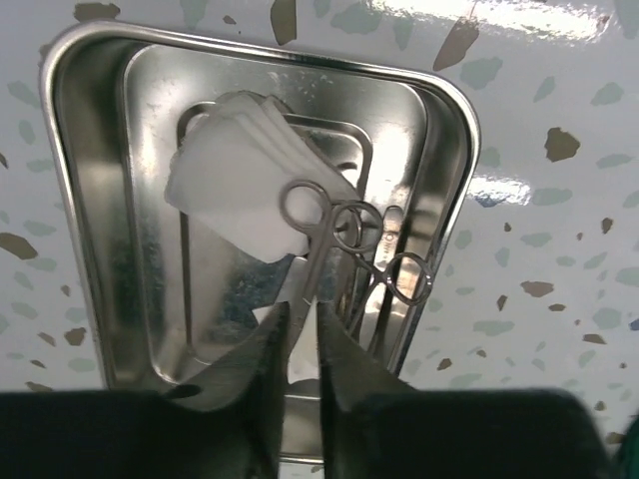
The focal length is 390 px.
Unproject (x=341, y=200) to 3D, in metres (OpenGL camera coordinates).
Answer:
(0.007, 0.019, -0.178)

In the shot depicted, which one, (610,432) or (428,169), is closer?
(428,169)

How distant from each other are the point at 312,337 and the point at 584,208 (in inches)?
6.67

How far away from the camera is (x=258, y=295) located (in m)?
0.236

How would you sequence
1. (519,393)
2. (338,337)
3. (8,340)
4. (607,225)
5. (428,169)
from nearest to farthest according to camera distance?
(519,393)
(338,337)
(428,169)
(607,225)
(8,340)

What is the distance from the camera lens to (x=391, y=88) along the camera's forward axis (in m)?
0.174

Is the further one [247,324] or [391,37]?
[247,324]

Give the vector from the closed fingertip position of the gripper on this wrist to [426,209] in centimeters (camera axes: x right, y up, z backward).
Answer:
(5.6, 4.0, -3.7)

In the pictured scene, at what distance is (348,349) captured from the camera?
0.098 meters

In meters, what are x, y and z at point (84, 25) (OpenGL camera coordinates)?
(-0.082, 0.073, -0.130)

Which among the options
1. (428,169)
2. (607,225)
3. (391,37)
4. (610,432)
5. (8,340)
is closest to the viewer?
(391,37)

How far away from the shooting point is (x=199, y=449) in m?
0.046

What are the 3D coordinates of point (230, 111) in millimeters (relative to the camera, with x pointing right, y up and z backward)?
(-41, 56, -166)

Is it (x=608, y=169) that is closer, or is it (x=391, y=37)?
(x=391, y=37)

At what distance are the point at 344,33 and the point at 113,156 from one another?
119mm

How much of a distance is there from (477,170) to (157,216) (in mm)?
169

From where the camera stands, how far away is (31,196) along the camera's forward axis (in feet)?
0.663

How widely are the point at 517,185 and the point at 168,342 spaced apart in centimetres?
23.1

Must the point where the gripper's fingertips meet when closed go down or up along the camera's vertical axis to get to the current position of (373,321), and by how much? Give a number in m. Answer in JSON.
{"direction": "down", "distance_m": 0.025}

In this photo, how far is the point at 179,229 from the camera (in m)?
0.212

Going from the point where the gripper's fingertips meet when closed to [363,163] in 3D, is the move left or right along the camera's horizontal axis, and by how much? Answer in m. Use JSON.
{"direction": "right", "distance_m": 0.027}

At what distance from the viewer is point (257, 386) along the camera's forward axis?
0.246 feet

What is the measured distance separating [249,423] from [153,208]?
0.565ft

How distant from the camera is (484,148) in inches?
7.41

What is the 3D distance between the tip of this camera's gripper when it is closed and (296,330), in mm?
84

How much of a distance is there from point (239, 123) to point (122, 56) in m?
0.057

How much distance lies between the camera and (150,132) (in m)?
0.184
